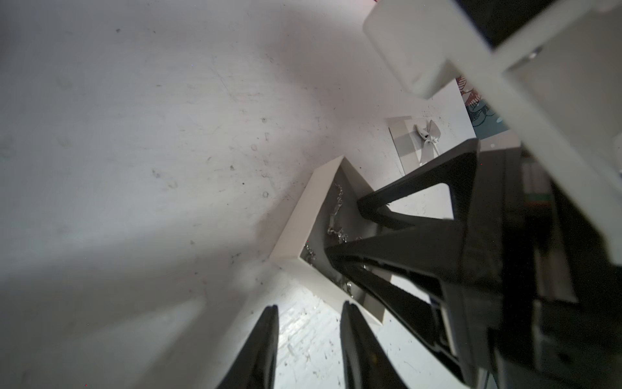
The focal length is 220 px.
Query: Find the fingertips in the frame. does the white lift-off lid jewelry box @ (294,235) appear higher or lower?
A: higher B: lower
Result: A
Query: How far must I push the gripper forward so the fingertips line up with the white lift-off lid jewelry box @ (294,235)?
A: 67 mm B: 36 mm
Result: B
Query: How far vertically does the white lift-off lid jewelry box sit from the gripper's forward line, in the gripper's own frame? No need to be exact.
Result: Up 11 mm
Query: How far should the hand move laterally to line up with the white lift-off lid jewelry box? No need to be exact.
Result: Left 8 mm
